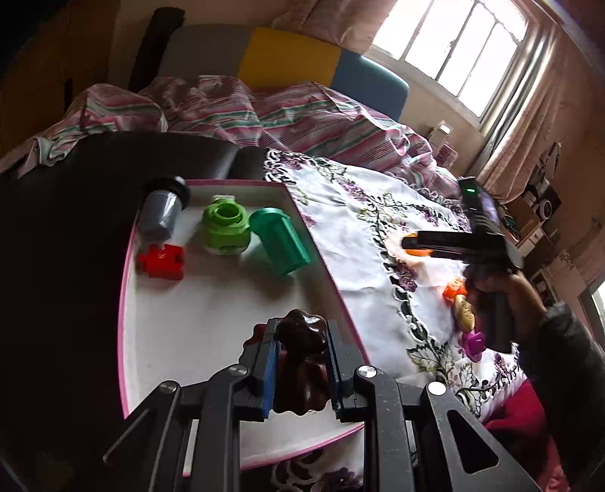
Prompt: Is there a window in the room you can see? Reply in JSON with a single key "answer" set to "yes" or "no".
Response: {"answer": "yes"}

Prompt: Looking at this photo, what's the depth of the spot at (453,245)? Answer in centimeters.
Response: 22.8

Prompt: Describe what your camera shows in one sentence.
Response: A gripper holds a shiny dark brown object above a pink-rimmed white tray with several small items in it, while a person's hand holds a black device on the right, in a room with a bed and a window.

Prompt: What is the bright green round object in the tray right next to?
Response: It is right next to a teal green cup-shaped object.

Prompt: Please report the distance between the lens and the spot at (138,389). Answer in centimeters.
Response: 12.7

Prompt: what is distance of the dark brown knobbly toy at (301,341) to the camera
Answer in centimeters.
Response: 10.6

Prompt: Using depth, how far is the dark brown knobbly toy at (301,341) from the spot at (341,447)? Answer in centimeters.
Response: 13.2

